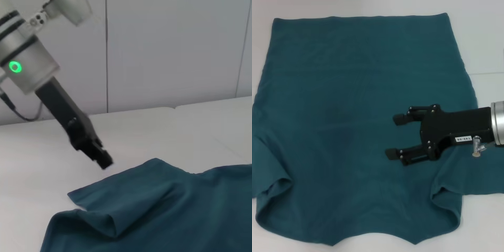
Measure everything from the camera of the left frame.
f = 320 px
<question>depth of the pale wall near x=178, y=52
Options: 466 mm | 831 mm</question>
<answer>831 mm</answer>
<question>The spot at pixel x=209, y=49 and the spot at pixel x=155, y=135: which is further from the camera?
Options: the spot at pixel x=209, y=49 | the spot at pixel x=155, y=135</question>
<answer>the spot at pixel x=209, y=49</answer>
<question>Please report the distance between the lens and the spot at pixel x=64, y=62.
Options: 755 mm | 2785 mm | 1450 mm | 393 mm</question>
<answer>755 mm</answer>
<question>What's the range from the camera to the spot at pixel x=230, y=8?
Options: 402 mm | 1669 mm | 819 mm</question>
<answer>819 mm</answer>
